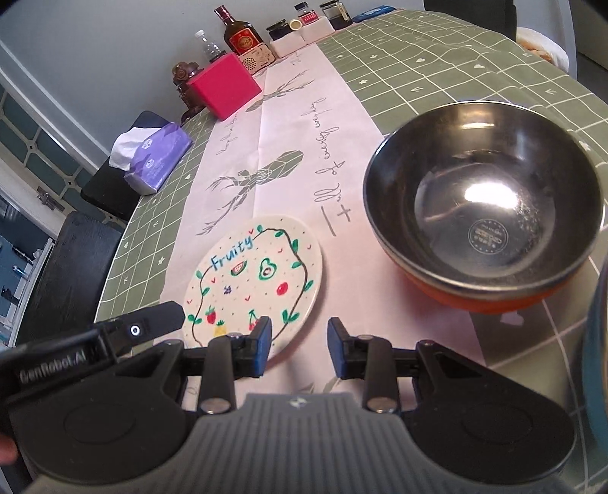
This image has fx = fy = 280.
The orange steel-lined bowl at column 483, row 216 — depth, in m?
~0.139 m.

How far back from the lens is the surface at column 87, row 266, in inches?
~18.5 in.

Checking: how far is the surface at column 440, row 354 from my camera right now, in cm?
~7.7 cm.

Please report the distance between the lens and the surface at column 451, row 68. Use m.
~0.283 m.

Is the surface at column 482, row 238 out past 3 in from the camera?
Yes.

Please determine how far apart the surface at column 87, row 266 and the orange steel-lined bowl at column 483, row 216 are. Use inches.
~25.0 in.

